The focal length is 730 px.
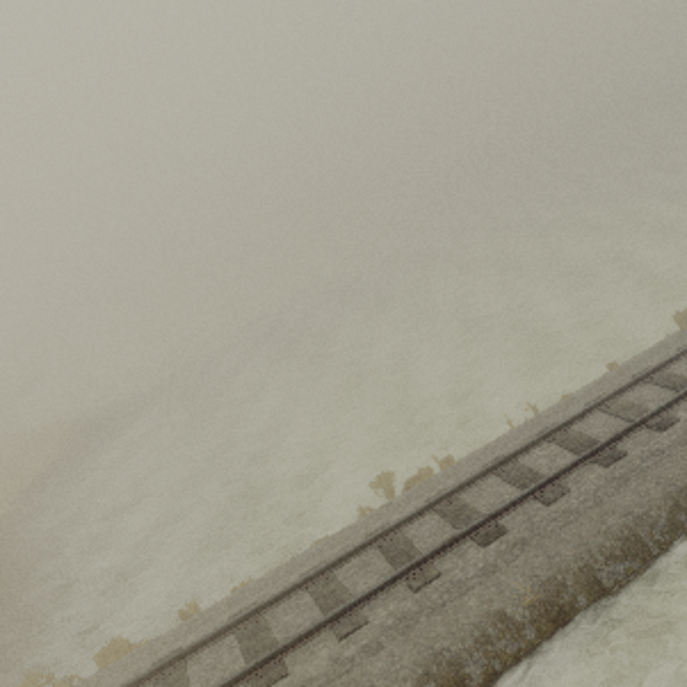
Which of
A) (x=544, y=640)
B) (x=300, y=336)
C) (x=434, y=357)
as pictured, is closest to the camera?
(x=544, y=640)

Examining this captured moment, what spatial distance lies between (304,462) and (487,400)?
227 inches

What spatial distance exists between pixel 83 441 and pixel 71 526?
383 inches

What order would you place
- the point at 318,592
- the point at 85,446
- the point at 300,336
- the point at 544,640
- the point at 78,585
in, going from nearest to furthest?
the point at 544,640 < the point at 318,592 < the point at 78,585 < the point at 85,446 < the point at 300,336

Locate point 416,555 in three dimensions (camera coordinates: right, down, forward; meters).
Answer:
(1.40, 3.80, 13.17)

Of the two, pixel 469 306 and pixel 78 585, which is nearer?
pixel 78 585

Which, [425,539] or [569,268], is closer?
[425,539]

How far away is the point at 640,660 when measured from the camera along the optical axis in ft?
33.9

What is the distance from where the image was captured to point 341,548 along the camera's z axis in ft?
48.2

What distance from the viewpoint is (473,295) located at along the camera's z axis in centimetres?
3292

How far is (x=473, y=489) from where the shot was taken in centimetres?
1456

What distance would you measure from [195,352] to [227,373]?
8.26 meters

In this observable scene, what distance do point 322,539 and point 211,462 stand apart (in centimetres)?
1013

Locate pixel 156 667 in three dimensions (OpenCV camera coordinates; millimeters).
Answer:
(-2991, 5443, 13231)

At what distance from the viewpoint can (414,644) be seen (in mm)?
11337

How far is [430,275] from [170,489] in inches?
788

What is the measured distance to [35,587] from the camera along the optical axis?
2132 cm

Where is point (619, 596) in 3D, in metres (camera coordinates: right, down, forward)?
(4.45, 4.06, 11.18)

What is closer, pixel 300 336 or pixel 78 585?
pixel 78 585

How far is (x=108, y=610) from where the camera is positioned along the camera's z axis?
18.5 m
